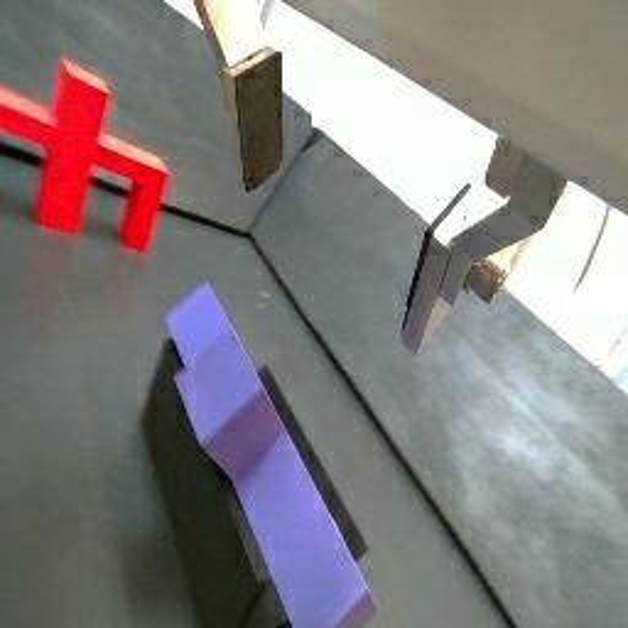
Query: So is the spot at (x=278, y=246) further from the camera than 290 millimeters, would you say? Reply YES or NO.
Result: YES.
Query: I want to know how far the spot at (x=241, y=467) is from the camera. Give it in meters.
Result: 0.176 meters.
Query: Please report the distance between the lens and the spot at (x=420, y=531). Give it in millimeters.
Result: 315 millimeters.
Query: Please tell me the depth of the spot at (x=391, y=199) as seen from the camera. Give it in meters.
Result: 0.538 meters.
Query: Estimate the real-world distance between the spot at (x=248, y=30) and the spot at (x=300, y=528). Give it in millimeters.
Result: 146 millimeters.
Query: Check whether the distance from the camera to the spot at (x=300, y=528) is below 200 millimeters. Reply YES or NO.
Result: YES.
